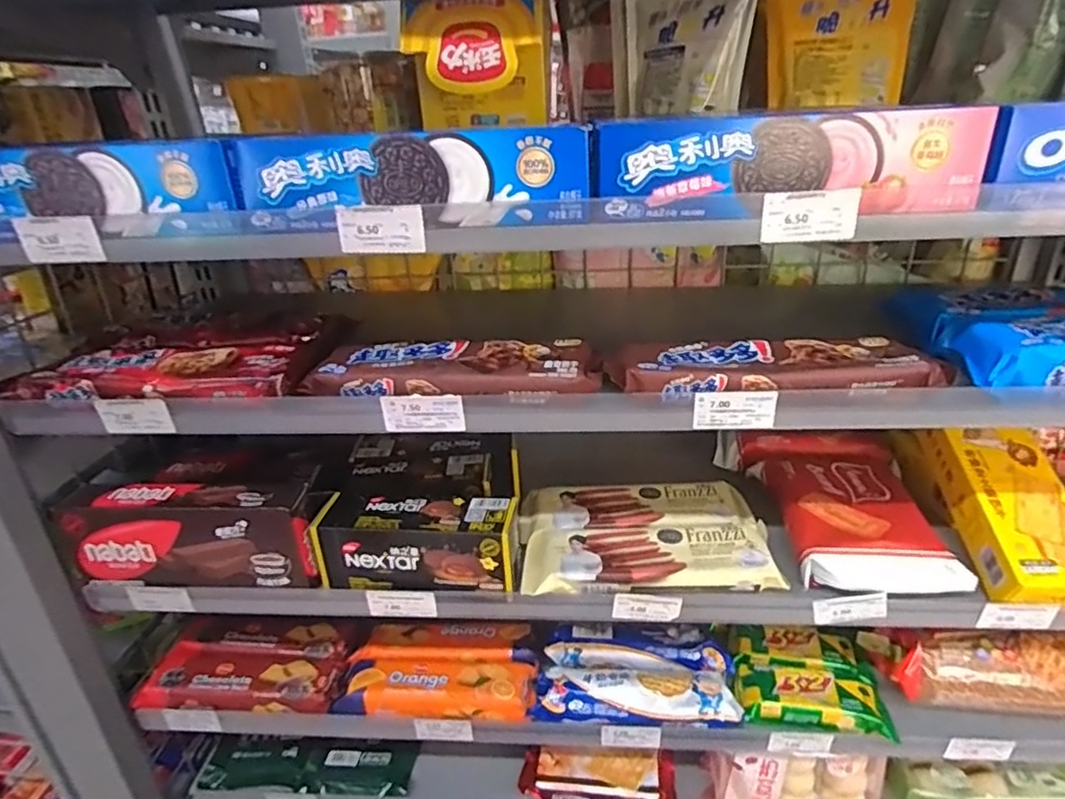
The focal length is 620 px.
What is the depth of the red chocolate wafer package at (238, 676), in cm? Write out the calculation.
Endpoints: (147, 675), (341, 679)
True span ≈ 18.9 cm
Apparent span = √((341 - 147)² + (679 - 675)²) = 194 px
Distance = focal length · true span / apparent span = 620 · 18.9 / 194 = 60.4 cm
